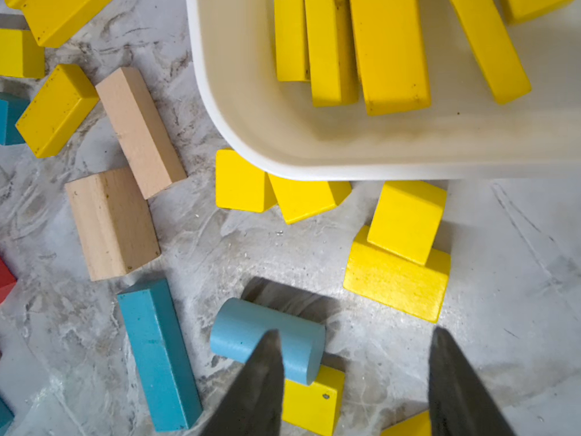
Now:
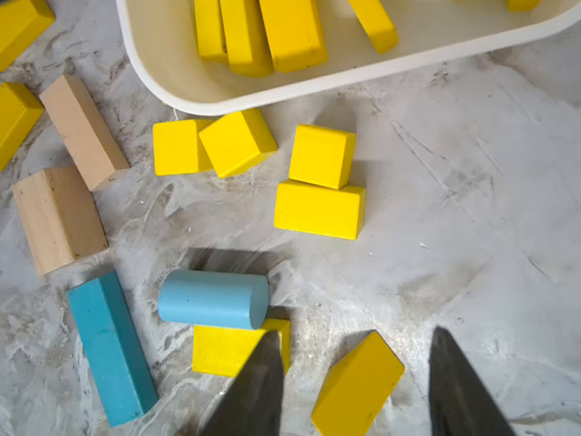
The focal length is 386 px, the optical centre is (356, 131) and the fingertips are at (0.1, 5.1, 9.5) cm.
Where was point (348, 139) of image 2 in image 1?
[440, 207]
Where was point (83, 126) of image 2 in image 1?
[140, 127]
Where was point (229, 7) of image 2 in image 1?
[316, 28]
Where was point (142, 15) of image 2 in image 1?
[213, 34]
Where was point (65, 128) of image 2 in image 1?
[120, 128]
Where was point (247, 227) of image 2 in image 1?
[307, 266]
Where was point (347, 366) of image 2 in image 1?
out of view
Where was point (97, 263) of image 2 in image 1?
[148, 268]
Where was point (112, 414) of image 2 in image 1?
[157, 420]
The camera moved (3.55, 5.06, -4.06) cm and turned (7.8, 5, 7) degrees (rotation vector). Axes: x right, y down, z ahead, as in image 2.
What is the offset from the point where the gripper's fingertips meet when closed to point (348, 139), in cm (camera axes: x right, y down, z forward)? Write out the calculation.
Match in image 1: (440, 207)
Lens distortion: small
With the camera's turn undone = (440, 207) rotated by (-7.8, -5, -7) degrees = (420, 252)
Disparity in y = 252 - 139 = 113 px
Pixels from centre = 252 - 131 = 121 px
Depth = (focal length · move down - pixels from centre · move ahead) / disparity = (386 · 5.06 - 121 · (-4.06)) / 113 = (1953.16 - (-491.26)) / 113 = 2444.42 / 113 = 21.6 cm
Right of the camera = (x - centre x) · depth / focal length = (348 - 356) · 21.6 / 386 = -0.4 cm
Down from the camera = (y - centre y) · depth / focal length = (139 - 131) · 21.6 / 386 = 0.4 cm
Offset = (right, down, depth) - fingertips = (-0.4, 0.4, 21.6) - (0.1, 5.1, 9.5) = (-0.5, -4.7, 12.1) cm
Would the fingertips close on that exact spot? no
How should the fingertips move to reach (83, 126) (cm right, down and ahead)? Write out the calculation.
Match in image 1: (140, 127)
Lens distortion: small
With the camera's turn undone = (140, 127) rotated by (-7.8, -5, -7) degrees = (95, 211)
Disparity in y = 211 - 126 = 85 px
Pixels from centre = 211 - 131 = 80 px
Depth = (focal length · move down - pixels from centre · move ahead) / disparity = (386 · 5.06 - 80 · (-4.06)) / 85 = (1953.16 - (-324.8)) / 85 = 2277.96 / 85 = 26.8 cm
Right of the camera = (x - centre x) · depth / focal length = (83 - 356) · 26.8 / 386 = -19.0 cm
Down from the camera = (y - centre y) · depth / focal length = (126 - 131) · 26.8 / 386 = -0.3 cm
Offset = (right, down, depth) - fingertips = (-19.0, -0.3, 26.8) - (0.1, 5.1, 9.5) = (-19.1, -5.4, 17.3) cm
Would the fingertips close on that exact spot? no
